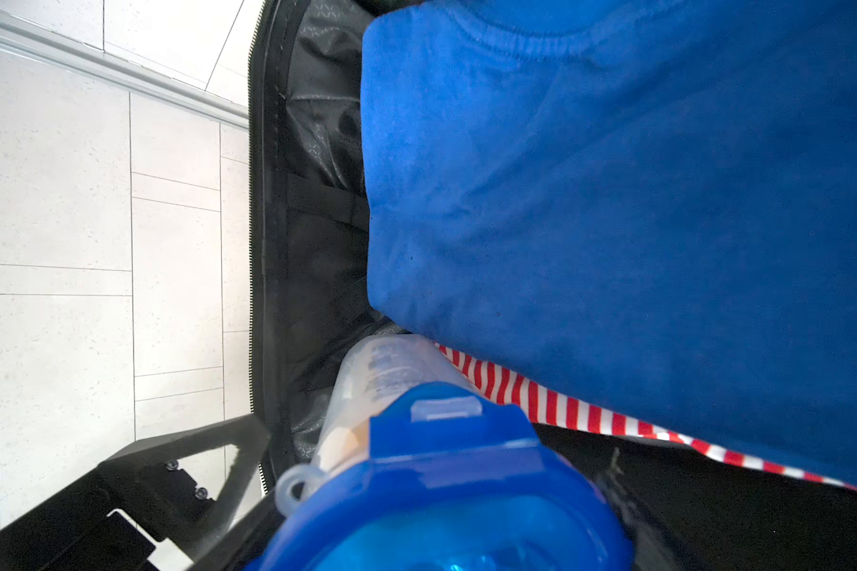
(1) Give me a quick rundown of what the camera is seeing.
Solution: An open black case with a zipper edge sits on a light tiled surface, with a folded blue shirt and some red-and-white striped fabric inside. A translucent container with a blue lid is in the foreground, and part of a black gripper shows at the lower left.
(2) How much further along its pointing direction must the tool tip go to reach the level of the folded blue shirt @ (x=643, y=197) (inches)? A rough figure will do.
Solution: 2
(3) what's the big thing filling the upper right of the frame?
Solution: It's a folded blue shirt.
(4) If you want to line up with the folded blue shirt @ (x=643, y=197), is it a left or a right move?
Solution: right
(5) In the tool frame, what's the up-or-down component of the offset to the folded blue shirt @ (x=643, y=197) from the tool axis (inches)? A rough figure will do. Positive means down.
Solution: -3
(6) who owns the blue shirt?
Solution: Can't tell from the photo who it belongs to.
